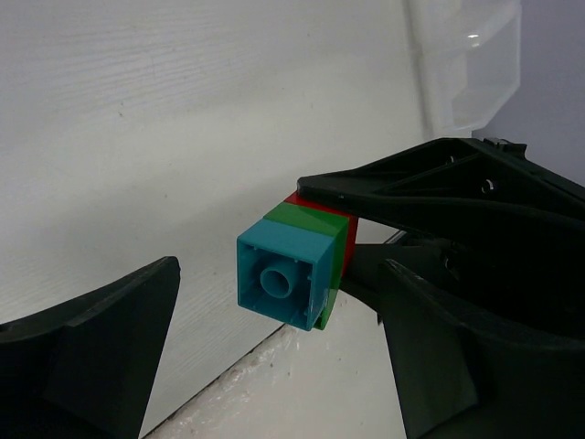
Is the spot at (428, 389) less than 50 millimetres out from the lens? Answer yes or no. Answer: no
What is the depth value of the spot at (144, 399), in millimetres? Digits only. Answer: 116
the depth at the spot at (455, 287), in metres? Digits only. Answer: 0.169
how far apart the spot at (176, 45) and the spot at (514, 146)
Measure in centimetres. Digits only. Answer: 23.7
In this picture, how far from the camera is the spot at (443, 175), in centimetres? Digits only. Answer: 15.2
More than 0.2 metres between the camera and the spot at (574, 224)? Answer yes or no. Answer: no
